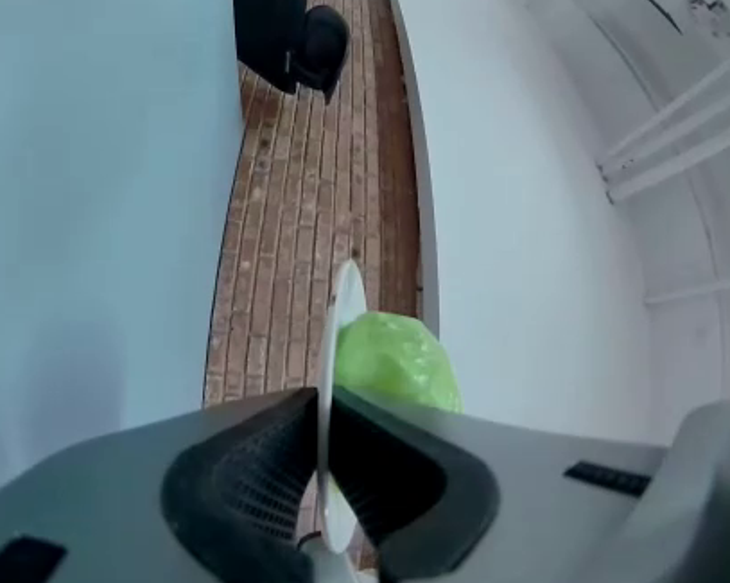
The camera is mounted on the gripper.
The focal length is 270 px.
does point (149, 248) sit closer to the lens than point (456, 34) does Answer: Yes.
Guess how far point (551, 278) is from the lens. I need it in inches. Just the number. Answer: 39.3
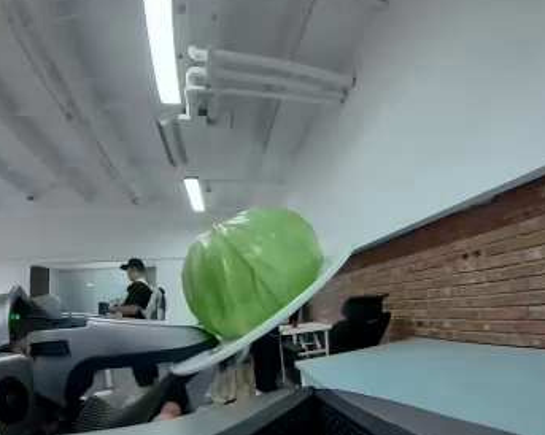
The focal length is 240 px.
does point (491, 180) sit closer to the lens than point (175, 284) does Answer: Yes.
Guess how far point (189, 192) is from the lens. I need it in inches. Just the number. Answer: 151.9
